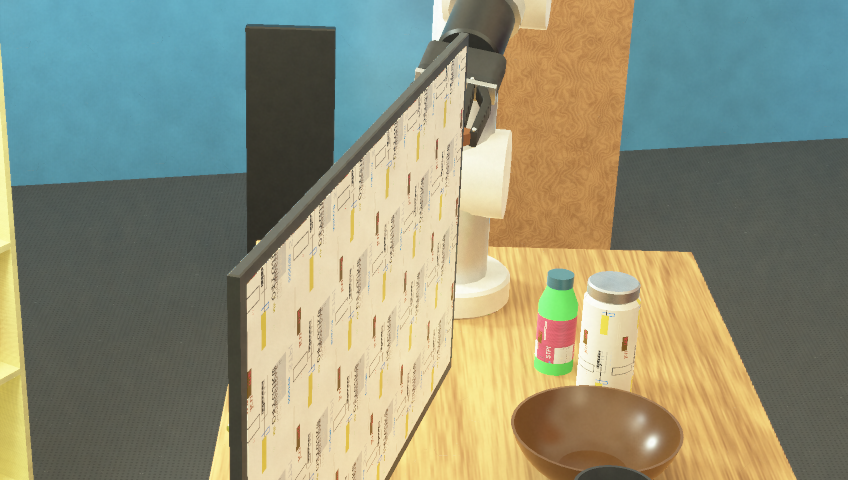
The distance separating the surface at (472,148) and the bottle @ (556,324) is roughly 0.24 m.
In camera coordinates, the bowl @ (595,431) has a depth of 1.54 m.
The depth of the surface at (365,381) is 1.14 m.
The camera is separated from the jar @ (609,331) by 1.55 m.
